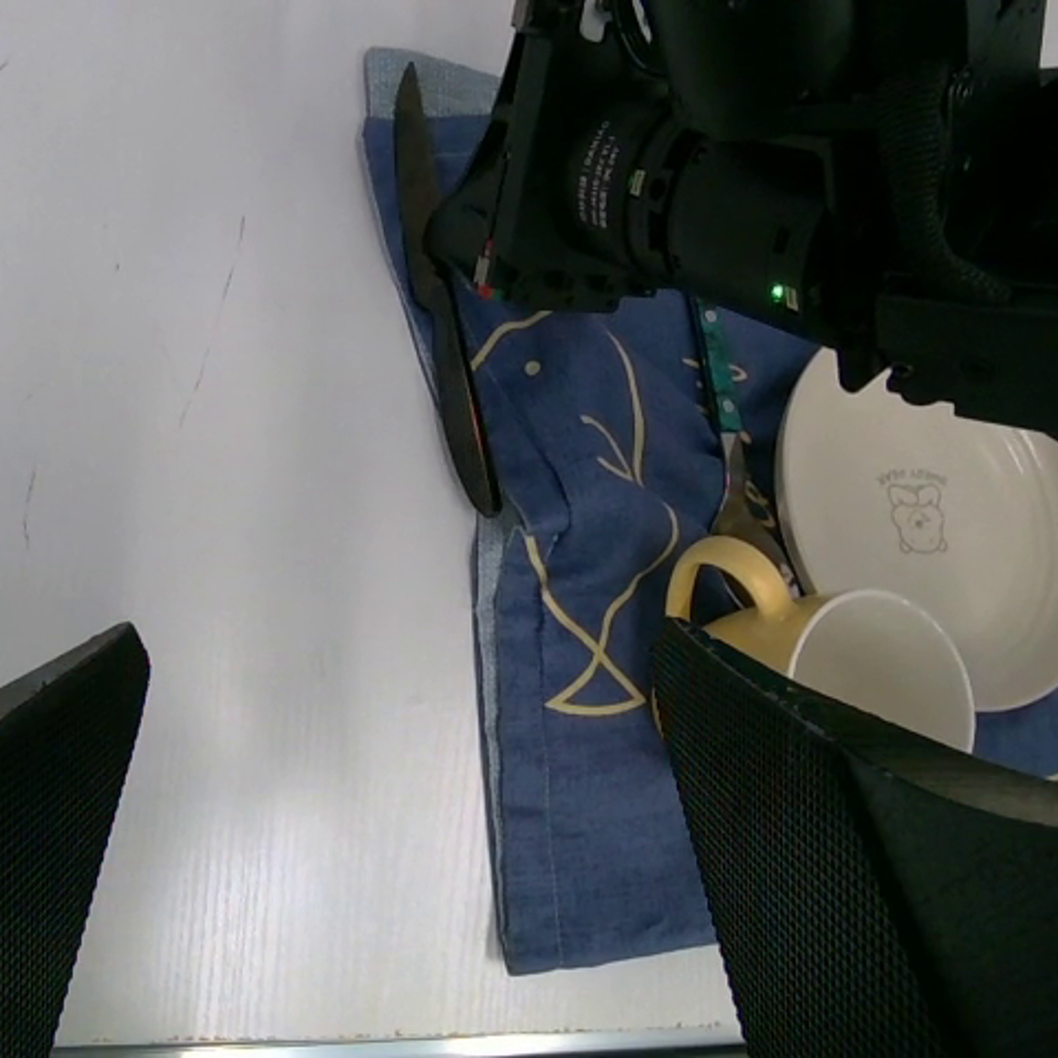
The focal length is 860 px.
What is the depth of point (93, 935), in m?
0.302
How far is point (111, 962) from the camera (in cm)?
30.2
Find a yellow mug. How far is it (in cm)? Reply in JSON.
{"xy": [867, 649], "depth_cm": 31.7}
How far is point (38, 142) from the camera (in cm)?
34.6
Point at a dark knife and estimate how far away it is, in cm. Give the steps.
Location: (415, 166)
Edges: (398, 94), (476, 507)
Size in the image = sqrt((476 - 398)^2 + (507 - 94)^2) = 420 px
Real size ≈ 18.9 cm
Depth = focal length * real size / size in the image = 860 * 18.9 / 420 = 38.7 cm
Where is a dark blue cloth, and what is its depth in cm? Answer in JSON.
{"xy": [607, 452], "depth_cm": 35.2}
